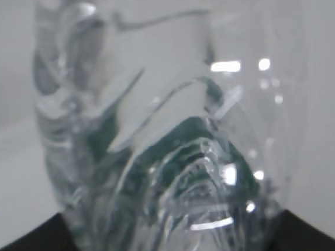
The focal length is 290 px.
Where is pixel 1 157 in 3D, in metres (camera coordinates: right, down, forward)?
(-0.176, 0.034, 0.311)

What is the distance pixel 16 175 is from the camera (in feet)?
1.083

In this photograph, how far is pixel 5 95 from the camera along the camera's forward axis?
303mm

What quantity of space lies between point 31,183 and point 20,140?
57 mm

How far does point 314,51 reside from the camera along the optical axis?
0.329 meters

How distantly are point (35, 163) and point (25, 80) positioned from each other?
0.101 m

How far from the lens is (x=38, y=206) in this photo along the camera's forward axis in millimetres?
365

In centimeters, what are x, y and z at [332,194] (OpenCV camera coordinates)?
(17.3, 7.2, 30.2)

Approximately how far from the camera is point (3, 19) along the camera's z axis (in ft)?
0.943

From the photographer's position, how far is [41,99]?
327 mm

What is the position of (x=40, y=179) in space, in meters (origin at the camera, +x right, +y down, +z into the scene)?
(-0.156, 0.066, 0.361)

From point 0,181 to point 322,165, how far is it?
34.5cm

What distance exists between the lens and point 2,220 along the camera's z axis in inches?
12.74

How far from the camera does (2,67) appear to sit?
0.294 metres

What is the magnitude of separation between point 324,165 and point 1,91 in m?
0.347

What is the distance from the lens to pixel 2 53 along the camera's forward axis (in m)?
0.292

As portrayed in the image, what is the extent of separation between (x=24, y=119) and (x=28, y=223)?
0.425 feet

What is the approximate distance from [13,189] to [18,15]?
19.0cm
